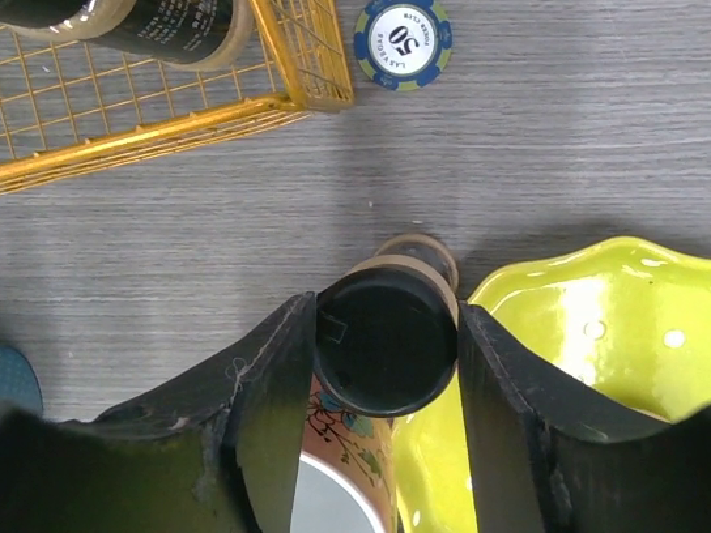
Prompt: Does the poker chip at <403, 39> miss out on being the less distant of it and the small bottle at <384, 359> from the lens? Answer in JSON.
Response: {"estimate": "yes"}

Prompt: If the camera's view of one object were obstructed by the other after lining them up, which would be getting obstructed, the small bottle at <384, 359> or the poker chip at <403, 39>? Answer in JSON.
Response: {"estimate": "the poker chip"}

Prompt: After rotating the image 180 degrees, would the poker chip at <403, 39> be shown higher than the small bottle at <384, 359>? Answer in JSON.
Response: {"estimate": "no"}

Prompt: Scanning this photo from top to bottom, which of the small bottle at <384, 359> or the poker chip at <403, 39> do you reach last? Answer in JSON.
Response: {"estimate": "the small bottle"}

